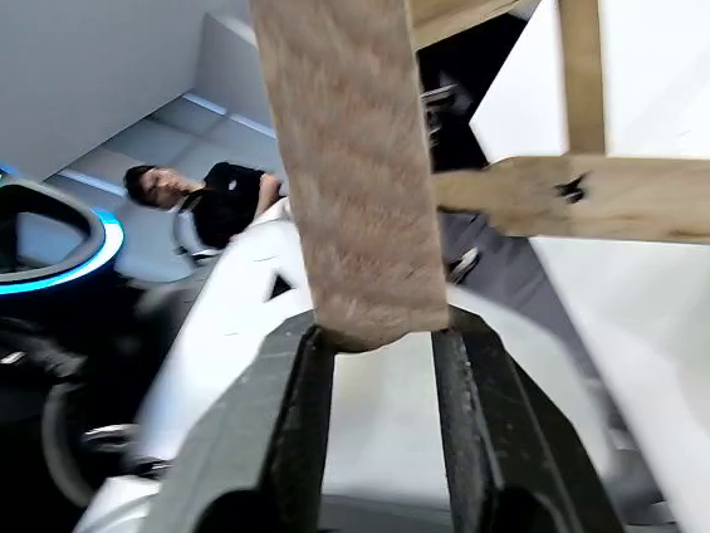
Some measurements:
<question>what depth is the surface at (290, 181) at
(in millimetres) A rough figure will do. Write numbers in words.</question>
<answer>Seventy-nine millimetres</answer>
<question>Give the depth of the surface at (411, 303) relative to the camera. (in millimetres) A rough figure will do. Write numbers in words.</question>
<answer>Seventy-eight millimetres</answer>
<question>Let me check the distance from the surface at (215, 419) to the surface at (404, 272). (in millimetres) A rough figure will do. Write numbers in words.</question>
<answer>Forty-four millimetres</answer>
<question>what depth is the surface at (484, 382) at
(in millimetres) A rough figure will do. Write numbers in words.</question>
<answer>Sixty-two millimetres</answer>
